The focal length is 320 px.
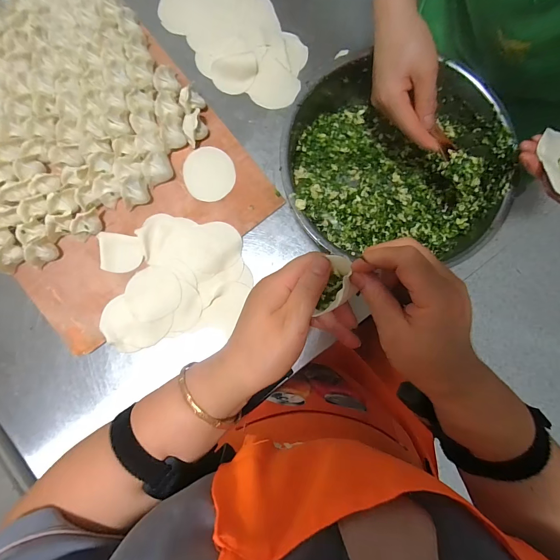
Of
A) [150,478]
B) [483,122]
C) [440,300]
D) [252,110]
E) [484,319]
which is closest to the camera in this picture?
[440,300]

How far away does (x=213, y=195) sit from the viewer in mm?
449

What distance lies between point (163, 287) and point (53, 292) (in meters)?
0.15

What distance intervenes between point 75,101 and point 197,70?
0.17 m

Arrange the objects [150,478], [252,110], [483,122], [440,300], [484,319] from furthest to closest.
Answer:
[484,319] → [252,110] → [483,122] → [150,478] → [440,300]

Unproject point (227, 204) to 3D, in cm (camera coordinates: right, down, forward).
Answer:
(-7.5, -10.8, 44.9)

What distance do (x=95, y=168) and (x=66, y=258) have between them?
12.9 centimetres

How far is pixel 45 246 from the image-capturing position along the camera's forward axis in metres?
0.41

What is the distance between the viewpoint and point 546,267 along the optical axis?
3.779ft

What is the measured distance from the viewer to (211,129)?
46.1 centimetres

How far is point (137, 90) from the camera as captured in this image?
424 millimetres

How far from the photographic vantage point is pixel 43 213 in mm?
419

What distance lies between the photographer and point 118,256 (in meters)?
0.42

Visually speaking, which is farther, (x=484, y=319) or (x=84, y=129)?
(x=484, y=319)

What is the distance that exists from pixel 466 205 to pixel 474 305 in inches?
36.53

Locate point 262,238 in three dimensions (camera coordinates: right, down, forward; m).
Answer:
(-0.025, -0.059, 0.451)

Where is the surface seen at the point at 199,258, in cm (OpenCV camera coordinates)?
(-10.8, -2.8, 42.6)

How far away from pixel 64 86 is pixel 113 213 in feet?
0.58

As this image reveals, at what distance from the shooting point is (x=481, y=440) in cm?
24.7

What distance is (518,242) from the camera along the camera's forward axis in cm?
123.2

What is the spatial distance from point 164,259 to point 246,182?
6.14 inches

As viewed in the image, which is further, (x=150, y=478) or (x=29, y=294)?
(x=29, y=294)
